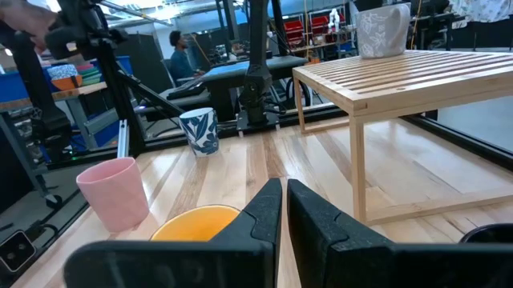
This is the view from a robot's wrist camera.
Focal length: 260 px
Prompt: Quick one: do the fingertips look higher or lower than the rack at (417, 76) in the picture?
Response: lower

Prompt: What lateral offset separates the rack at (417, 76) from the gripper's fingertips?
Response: right: 190 millimeters

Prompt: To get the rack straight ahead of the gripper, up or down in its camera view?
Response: up

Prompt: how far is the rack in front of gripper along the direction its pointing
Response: 244 millimeters

